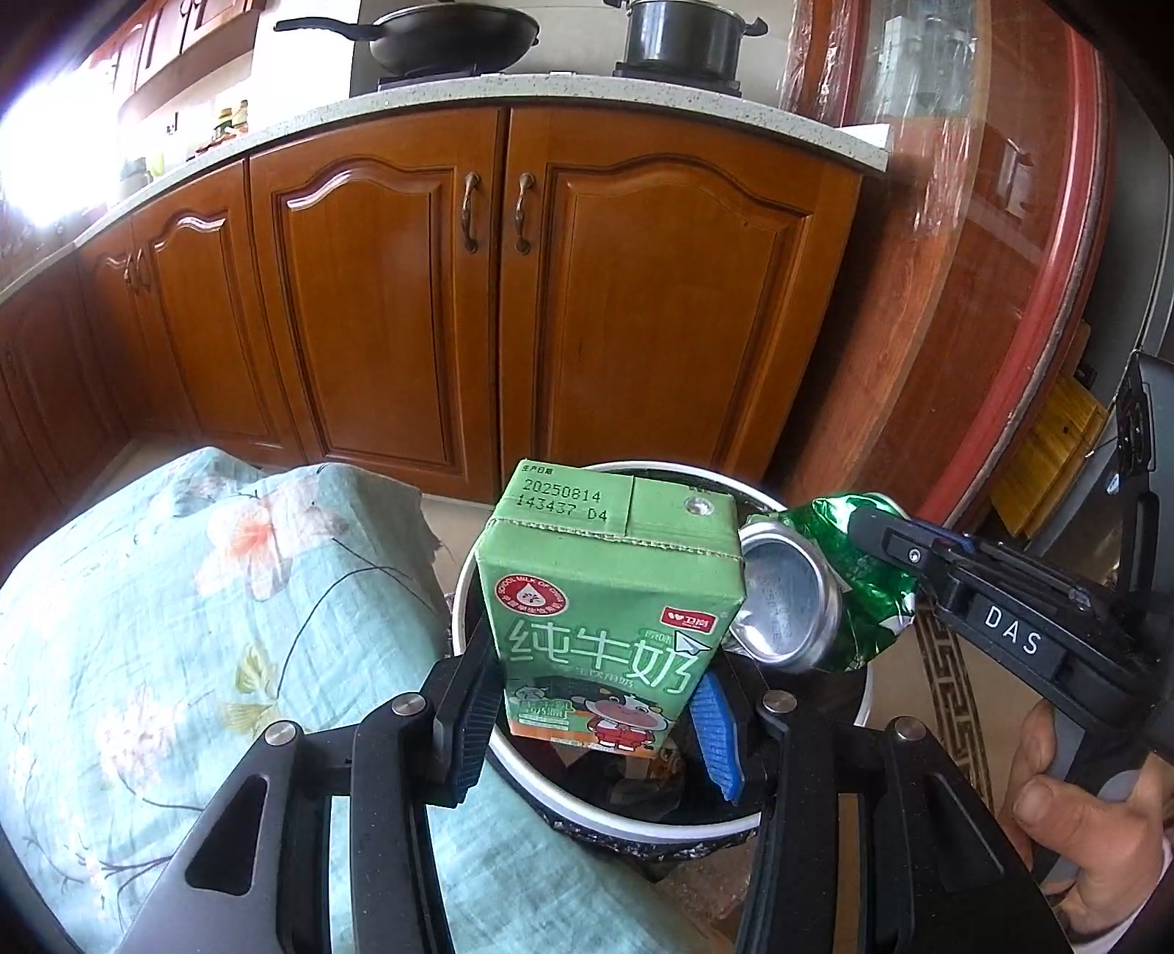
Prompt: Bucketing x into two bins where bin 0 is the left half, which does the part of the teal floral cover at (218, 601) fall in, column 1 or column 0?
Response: column 0

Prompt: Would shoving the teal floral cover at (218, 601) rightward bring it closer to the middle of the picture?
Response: yes

